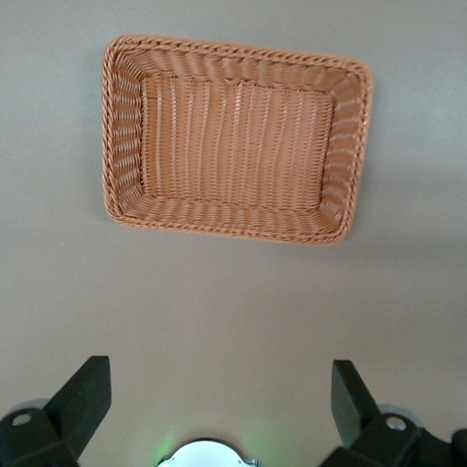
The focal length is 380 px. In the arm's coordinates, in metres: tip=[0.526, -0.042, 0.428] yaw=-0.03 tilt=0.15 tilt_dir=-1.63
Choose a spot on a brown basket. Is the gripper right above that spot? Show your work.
Brown basket: at (233, 140)
Spot straight below the gripper: (239, 214)
Offset right in the picture ≈ -0.006 m
Offset up in the picture ≈ 0.107 m
Picture right, in the arm's axes = (cos(yaw), sin(yaw)) = (cos(-0.03), sin(-0.03)) = (1.000, -0.030)
Picture up, in the arm's axes = (-sin(yaw), cos(yaw)) = (0.030, 1.000)
Move = offset right × picture right + offset up × picture up = -0.006 × (1.000, -0.030) + 0.107 × (0.030, 1.000) = (-0.003, 0.107) m
Goal = tip + move = (0.526, -0.042) + (-0.003, 0.107) = (0.523, 0.065) m
Distance to move = √((-0.003)² + 0.107²) = 0.107 m
Lined up (within 0.02 m)? 0.107 ≥ 0.02, so no
